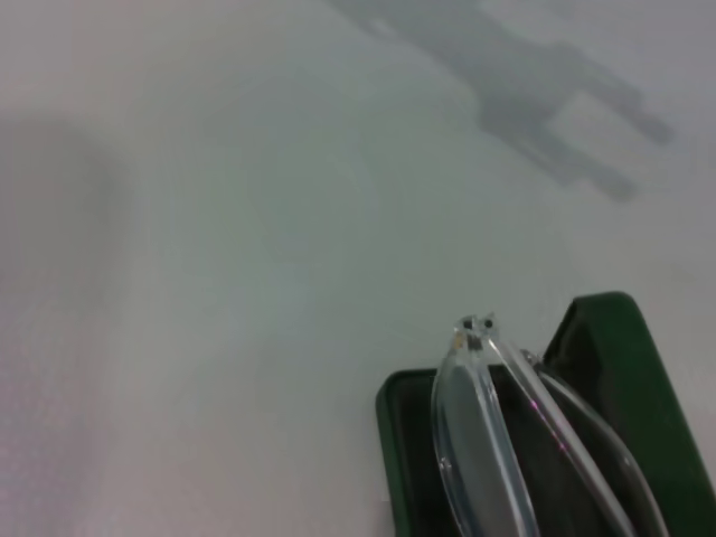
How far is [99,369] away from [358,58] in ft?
0.668

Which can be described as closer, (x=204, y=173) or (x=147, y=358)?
(x=147, y=358)

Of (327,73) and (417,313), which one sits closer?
(417,313)

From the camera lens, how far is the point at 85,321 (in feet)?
0.799

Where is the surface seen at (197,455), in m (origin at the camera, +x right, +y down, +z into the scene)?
(-0.056, 0.062, 0.227)

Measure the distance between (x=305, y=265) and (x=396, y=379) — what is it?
67mm

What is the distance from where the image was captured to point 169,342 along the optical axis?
246 mm

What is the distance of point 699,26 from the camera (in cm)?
43.4

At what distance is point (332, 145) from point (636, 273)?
0.152 metres

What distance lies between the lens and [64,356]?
235 millimetres

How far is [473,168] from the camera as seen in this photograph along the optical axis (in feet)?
1.073

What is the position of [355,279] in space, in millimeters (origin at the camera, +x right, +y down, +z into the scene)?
(-4, 3, 278)

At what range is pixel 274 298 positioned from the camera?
0.871ft

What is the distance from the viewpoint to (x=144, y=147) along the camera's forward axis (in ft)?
0.953

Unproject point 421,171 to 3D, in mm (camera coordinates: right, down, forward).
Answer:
(26, -47, 319)

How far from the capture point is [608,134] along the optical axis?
14.24 inches

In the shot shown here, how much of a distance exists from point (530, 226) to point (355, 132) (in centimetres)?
9.4

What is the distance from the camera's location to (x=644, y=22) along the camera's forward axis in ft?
1.385

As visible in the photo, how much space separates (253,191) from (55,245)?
8.0cm

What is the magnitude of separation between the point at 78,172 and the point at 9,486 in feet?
0.410

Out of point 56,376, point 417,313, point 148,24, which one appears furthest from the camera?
point 148,24

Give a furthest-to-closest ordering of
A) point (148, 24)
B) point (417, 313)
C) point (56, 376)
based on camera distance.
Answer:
point (148, 24)
point (417, 313)
point (56, 376)
